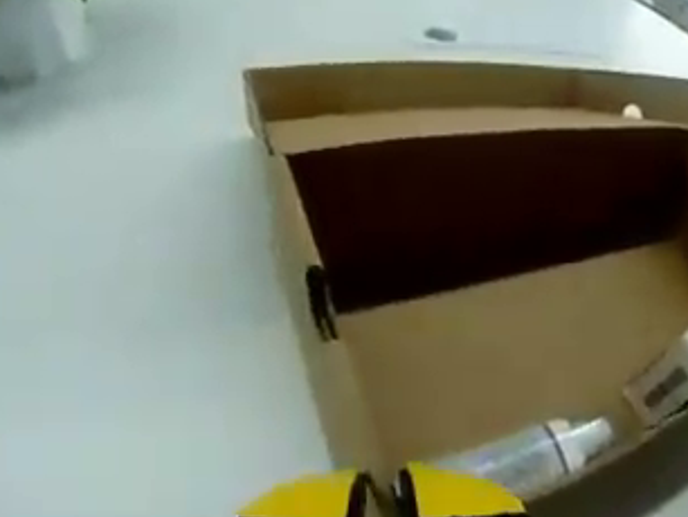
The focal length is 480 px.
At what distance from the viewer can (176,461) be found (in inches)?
7.52

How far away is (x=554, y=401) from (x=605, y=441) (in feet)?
0.13

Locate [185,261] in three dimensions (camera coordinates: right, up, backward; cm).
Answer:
(-9.3, -0.2, -26.7)

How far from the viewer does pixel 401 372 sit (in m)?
0.23

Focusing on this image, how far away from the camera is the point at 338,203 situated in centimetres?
22.0

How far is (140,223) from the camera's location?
0.28 m

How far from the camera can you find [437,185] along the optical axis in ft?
0.76

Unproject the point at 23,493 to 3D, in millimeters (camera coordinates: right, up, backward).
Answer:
(-156, -111, -169)

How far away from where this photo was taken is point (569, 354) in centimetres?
23.6

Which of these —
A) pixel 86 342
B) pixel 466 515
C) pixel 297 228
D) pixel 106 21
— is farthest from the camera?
pixel 106 21

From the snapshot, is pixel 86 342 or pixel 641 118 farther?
pixel 641 118

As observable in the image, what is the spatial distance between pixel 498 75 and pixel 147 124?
0.30m

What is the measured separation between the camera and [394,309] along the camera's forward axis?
0.25 meters

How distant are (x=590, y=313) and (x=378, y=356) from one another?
0.13 meters

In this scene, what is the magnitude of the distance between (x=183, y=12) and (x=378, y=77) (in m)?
0.35

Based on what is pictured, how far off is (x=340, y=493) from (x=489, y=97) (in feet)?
1.17

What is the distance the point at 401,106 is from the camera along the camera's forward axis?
0.36 meters

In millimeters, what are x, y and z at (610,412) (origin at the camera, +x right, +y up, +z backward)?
(137, -81, -210)

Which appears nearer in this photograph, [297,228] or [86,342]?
[297,228]

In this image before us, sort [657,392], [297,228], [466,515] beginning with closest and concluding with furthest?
[466,515], [297,228], [657,392]

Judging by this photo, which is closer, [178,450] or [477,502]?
[477,502]

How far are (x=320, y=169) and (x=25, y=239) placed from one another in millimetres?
219

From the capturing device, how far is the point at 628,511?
177mm
